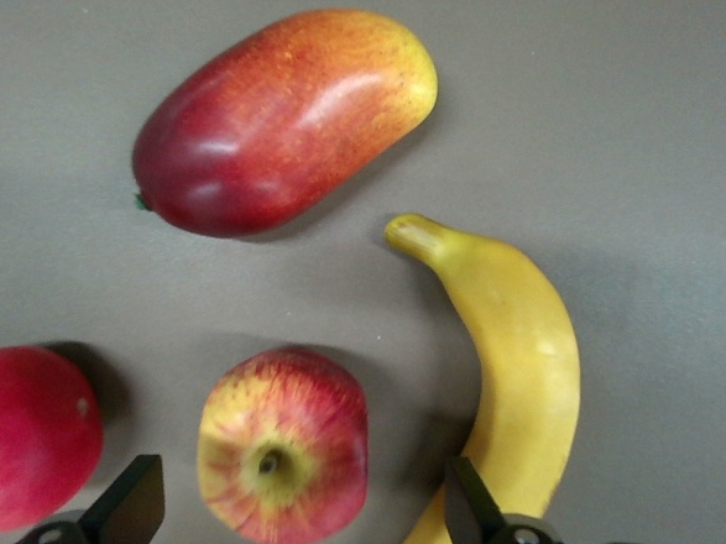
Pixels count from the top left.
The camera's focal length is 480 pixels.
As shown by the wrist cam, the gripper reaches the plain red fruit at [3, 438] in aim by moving up.
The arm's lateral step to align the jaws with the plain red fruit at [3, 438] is 4.3 in left.
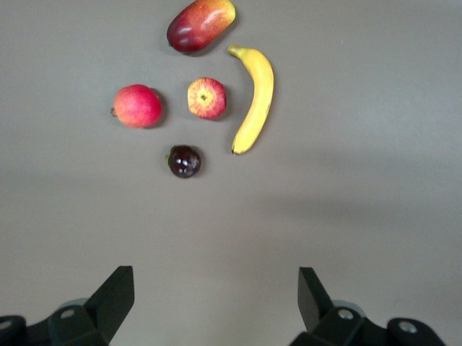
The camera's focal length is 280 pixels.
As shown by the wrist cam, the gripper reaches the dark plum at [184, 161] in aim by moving up.
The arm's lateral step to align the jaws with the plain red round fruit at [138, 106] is 5.8 in left.
